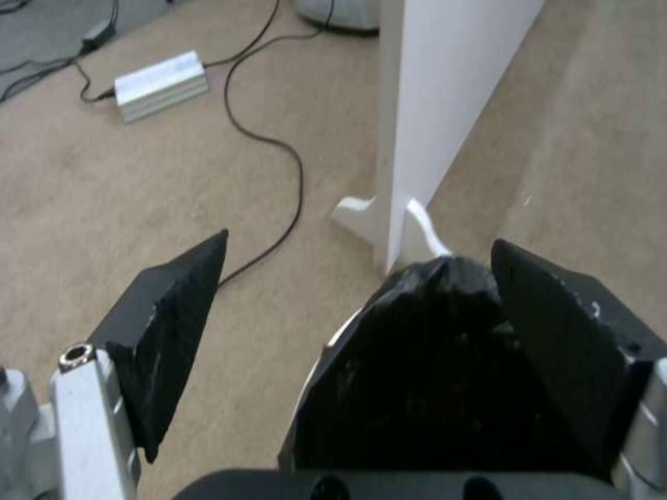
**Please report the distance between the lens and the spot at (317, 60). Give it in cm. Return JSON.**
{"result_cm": 106.1}

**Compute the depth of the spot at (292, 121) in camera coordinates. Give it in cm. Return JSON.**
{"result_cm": 90.3}

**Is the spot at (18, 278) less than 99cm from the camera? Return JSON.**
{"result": true}

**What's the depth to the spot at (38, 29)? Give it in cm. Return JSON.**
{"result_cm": 134.8}

